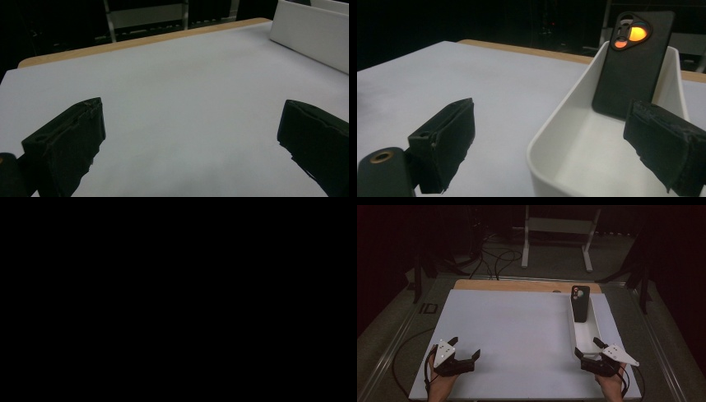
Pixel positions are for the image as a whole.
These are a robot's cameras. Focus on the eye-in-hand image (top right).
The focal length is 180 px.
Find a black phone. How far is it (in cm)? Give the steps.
Position in the image: (632, 65)
Edges: (617, 117), (647, 11)
Apparent size = √((647 - 617)² + (117 - 11)²) = 110 px
Actual size ≈ 16.4 cm
Distance = focal length · actual size / apparent size = 180 · 16.4 / 110 = 26.8 cm
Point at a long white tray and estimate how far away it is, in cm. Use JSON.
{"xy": [563, 119], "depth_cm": 17.5}
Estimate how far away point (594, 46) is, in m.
2.037
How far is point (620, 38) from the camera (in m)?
0.277
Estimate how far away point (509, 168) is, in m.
0.215
